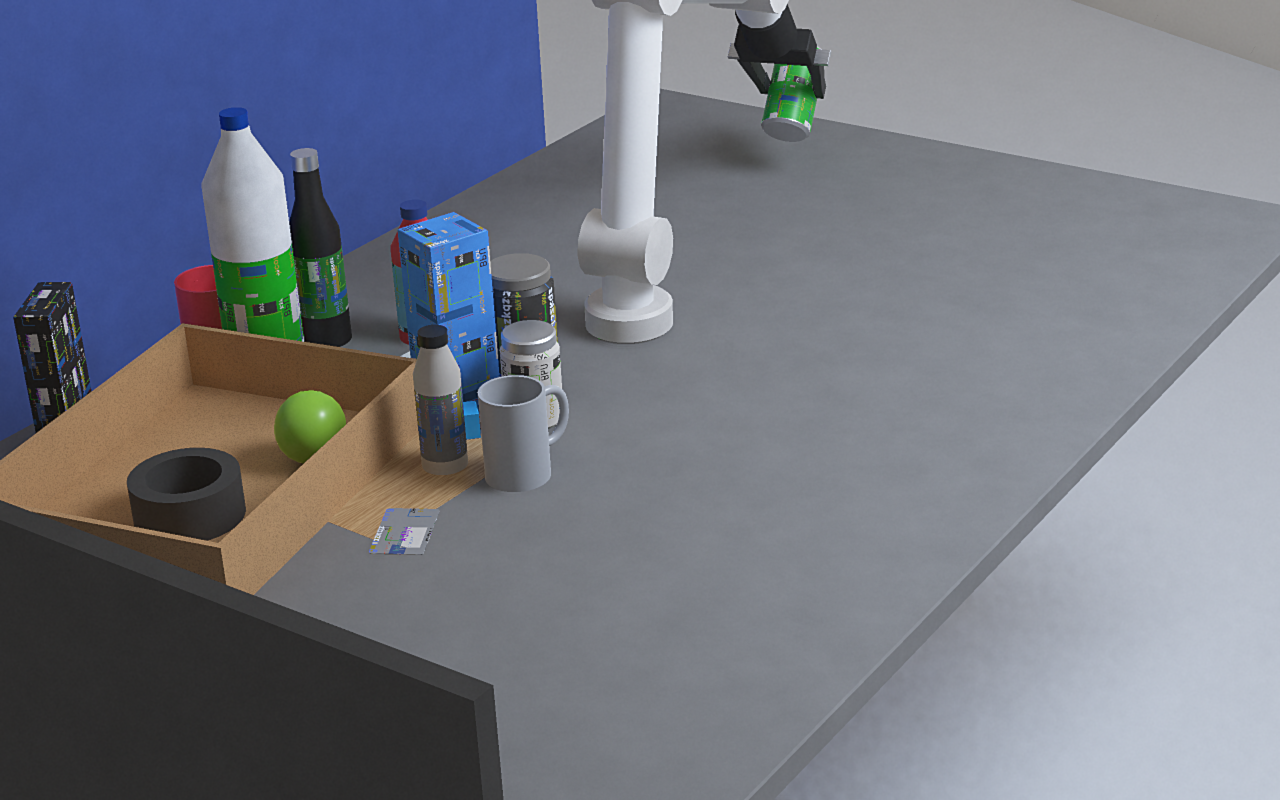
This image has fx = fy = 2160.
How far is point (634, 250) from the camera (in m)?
2.424
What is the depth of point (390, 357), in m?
2.300
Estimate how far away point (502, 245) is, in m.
2.743
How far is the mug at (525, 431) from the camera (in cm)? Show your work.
True size ≈ 11.6 cm
Edges: (521, 376), (530, 489)
Apparent size = √((530 − 521)² + (489 − 376)²) = 113 px
Distance = focal length × true size ÷ apparent size = 2160 × 11.6 ÷ 113 = 221.7 cm
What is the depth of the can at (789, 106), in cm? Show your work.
True size ≈ 10.0 cm
Edges: (782, 140), (799, 66)
Apparent size = √((799 − 782)² + (140 − 66)²) = 76 px
Distance = focal length × true size ÷ apparent size = 2160 × 10.0 ÷ 76 = 284.2 cm
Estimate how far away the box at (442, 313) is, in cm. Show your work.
True size ≈ 9.5 cm
Edges: (406, 317), (493, 309)
Apparent size = √((493 − 406)² + (317 − 309)²) = 87 px
Distance = focal length × true size ÷ apparent size = 2160 × 9.5 ÷ 87 = 235.9 cm
